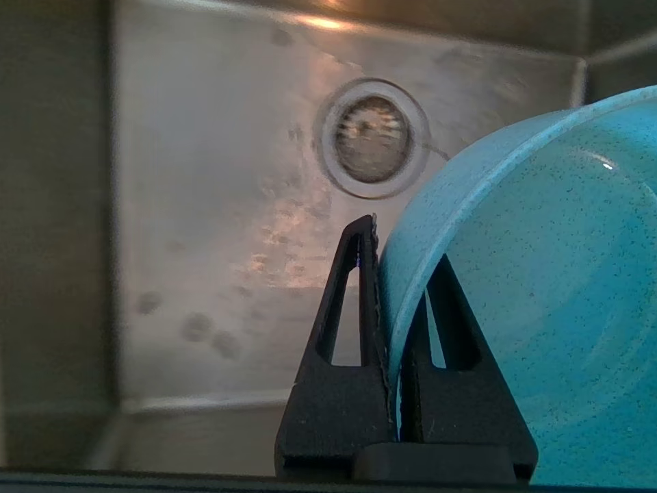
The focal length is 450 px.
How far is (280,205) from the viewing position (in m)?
0.457

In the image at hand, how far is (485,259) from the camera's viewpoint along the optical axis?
15.0 centimetres

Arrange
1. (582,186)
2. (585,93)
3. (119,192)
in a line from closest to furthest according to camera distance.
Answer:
(582,186), (119,192), (585,93)

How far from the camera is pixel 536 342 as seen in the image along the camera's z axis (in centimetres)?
15.6

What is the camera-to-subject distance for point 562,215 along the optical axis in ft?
0.482

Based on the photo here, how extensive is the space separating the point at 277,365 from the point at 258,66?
0.996ft

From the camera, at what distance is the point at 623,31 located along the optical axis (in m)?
0.424

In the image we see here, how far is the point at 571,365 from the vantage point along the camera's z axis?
6.19 inches

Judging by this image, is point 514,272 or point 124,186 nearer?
point 514,272

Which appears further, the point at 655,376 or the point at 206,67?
the point at 206,67

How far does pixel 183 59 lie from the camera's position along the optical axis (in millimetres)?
414

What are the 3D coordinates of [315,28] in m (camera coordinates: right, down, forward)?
(-0.012, -0.214, 0.439)

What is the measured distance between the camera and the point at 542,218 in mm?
147

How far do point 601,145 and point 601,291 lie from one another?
2.08 inches

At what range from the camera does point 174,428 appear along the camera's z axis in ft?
1.376

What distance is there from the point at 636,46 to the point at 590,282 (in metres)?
0.433

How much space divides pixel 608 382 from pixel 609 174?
0.074 m

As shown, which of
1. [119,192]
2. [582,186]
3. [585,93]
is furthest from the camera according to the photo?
[585,93]

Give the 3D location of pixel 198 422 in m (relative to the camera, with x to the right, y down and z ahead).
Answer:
(-0.126, 0.171, 0.432)

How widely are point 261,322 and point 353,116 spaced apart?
0.236m

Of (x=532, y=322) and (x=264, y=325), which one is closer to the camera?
(x=532, y=322)

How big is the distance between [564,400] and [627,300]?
0.140ft

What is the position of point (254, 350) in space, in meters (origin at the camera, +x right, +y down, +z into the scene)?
(-0.077, 0.109, 0.463)
